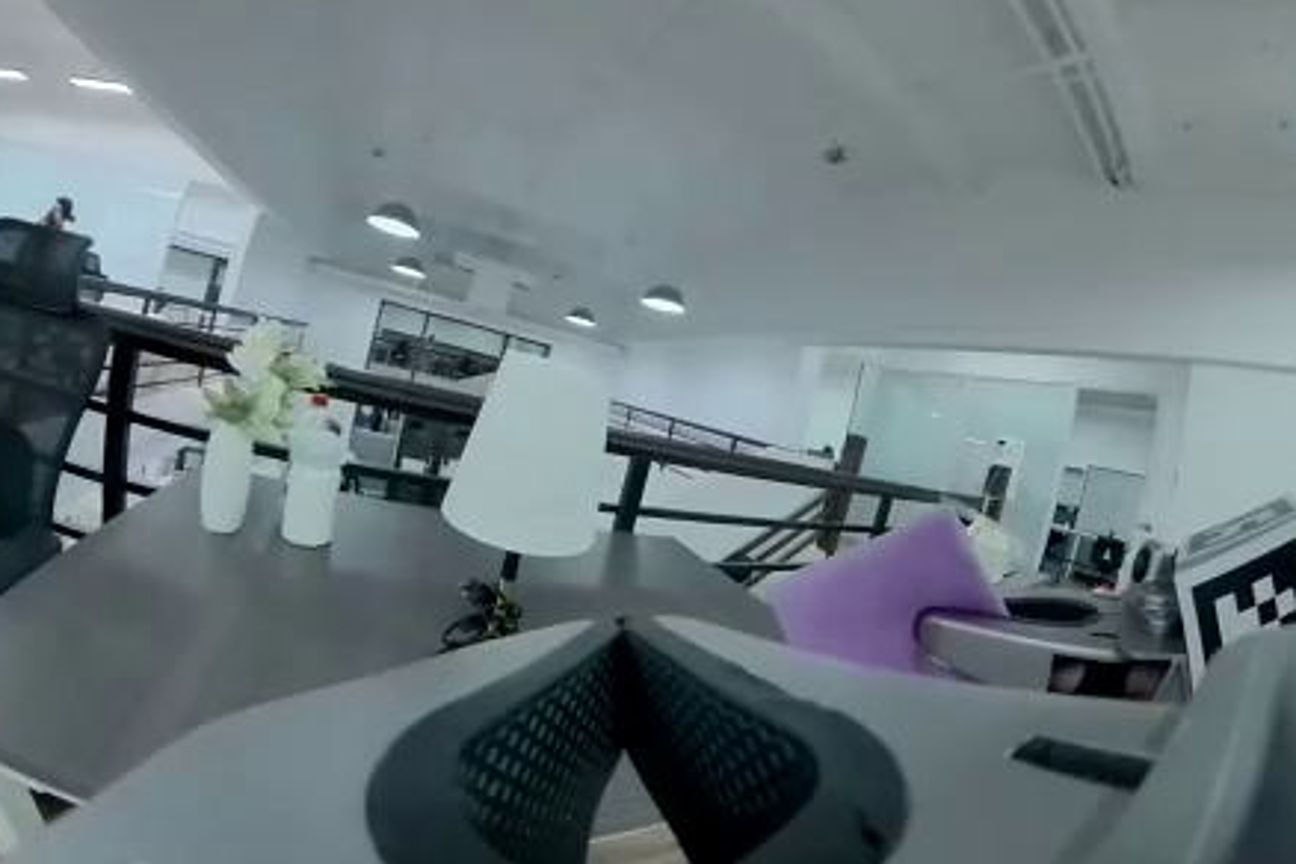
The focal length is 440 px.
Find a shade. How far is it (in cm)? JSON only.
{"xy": [528, 480], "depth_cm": 39.2}
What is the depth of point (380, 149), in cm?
399.1
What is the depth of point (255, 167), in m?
3.10
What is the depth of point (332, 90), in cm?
306.5
